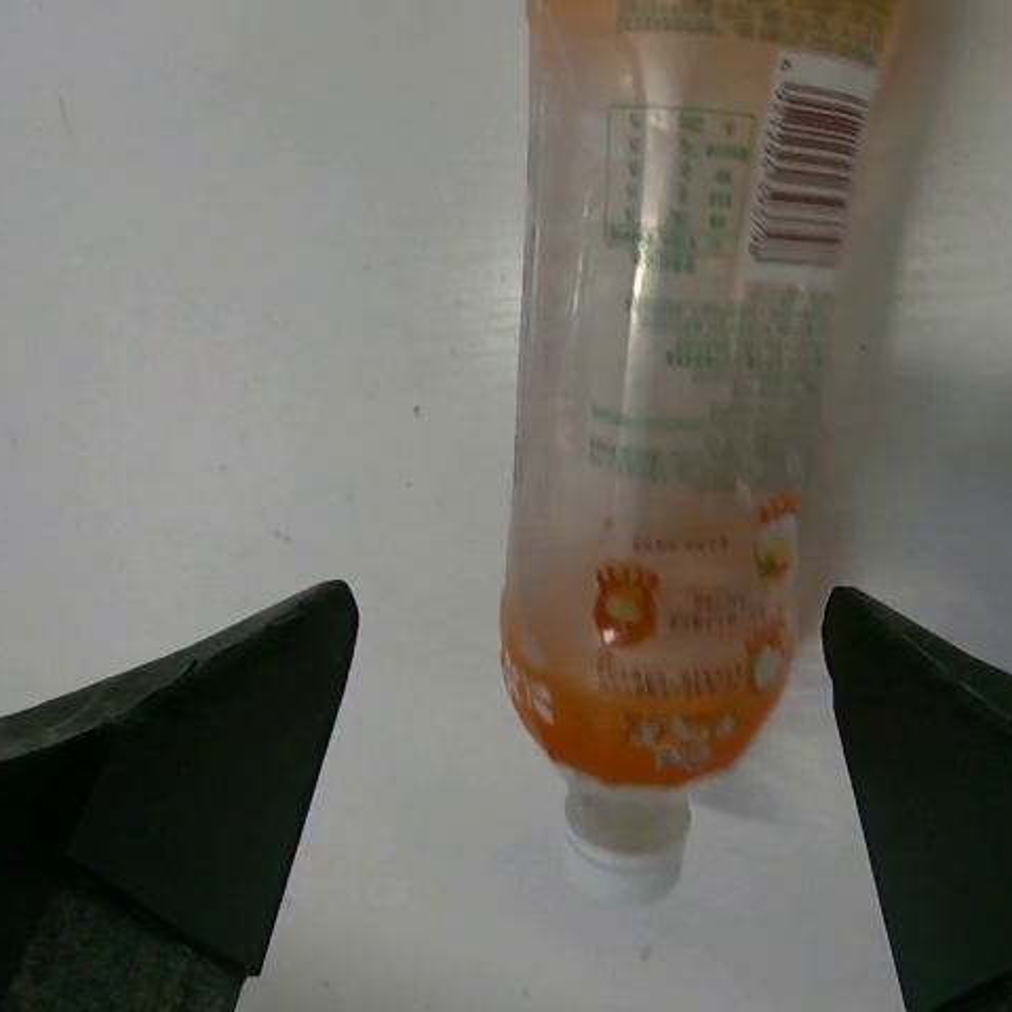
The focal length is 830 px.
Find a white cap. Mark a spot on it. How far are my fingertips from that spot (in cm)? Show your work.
Where the fingertips would meet: pixel (584, 606), depth ≈ 14.9 cm
White cap: pixel (629, 876), depth ≈ 18.9 cm
Ahead = object depth - fingertip depth = 18.9 - 14.9 = 4.0 cm
Right of the fingertips ≈ 0.9 cm
Down from the fingertips ≈ 6.7 cm
Total distance = √(ahead² + right² + down²) = √(4.0² + 0.9² + 6.7²) = 7.9 cm
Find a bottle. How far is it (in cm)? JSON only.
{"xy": [694, 125], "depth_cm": 12.2}
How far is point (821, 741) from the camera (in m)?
0.207
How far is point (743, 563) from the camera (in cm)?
15.0
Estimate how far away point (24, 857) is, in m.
0.069
